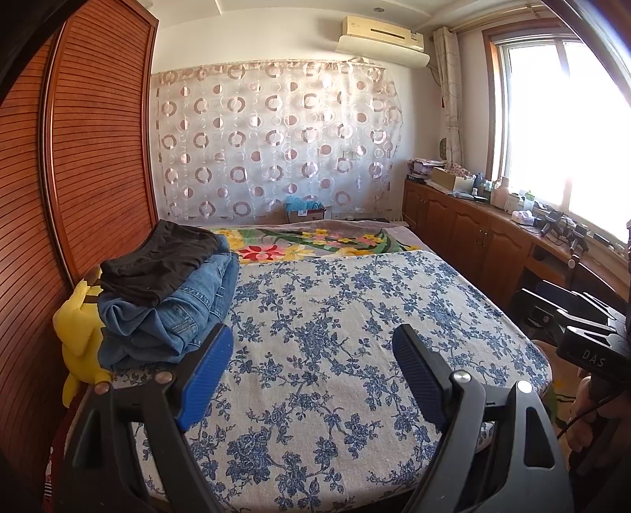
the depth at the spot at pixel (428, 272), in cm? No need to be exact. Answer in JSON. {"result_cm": 52}
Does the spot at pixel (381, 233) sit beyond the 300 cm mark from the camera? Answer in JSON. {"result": false}
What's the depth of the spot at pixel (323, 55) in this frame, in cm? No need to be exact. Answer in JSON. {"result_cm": 158}
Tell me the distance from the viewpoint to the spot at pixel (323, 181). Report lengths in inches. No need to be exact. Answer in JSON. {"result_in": 84}
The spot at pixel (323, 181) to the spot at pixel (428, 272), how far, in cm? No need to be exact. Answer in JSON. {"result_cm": 179}
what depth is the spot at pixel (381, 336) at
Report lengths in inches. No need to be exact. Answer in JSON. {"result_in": 14}
